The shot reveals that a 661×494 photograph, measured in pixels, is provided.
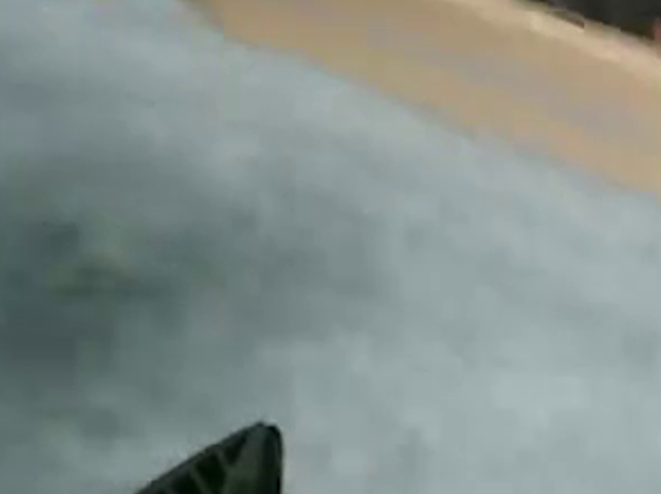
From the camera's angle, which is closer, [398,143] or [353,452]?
[353,452]

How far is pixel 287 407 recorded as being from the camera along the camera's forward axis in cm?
23.6

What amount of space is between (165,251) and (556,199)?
9.9 centimetres

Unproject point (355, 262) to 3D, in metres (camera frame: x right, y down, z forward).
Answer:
(0.006, 0.004, 0.248)

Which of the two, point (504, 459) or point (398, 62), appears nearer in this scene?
point (504, 459)

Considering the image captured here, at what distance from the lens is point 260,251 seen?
24.6 cm

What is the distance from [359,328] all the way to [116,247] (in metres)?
0.061

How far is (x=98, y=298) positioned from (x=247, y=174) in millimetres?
47

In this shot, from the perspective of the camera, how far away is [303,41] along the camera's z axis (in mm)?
266

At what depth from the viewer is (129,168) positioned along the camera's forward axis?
0.250m

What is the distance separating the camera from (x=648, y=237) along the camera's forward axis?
0.257 m

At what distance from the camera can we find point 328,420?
236 mm

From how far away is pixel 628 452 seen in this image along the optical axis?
24.0 cm

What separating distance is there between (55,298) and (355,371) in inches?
2.84

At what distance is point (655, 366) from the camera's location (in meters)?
0.246

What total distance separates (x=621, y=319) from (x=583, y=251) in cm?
1.9

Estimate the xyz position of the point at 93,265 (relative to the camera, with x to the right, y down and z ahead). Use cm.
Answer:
(-5.6, 0.4, 24.2)

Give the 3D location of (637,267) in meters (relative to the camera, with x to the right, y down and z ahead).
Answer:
(0.077, 0.005, 0.254)

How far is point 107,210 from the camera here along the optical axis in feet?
0.809

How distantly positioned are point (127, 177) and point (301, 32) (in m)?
0.060
